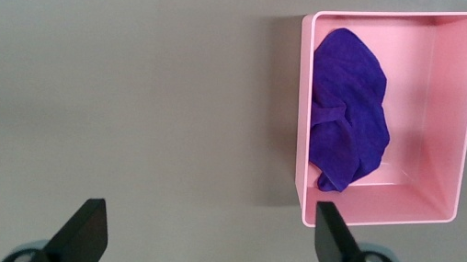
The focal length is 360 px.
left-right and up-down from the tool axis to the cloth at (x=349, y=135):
right: 7.6 inches, down: 3.0 inches
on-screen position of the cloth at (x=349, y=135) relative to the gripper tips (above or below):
above
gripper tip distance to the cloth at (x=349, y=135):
17.6 inches
